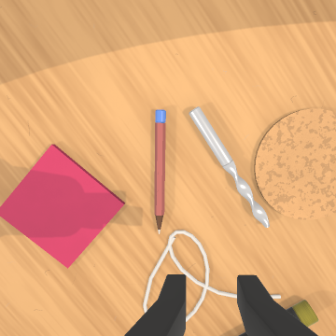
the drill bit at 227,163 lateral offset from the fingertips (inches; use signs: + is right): +0.7
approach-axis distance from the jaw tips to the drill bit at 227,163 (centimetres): 8.0
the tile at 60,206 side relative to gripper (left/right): left
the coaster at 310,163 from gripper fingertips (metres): 0.137
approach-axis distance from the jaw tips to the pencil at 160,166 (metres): 0.080
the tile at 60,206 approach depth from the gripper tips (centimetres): 8.2
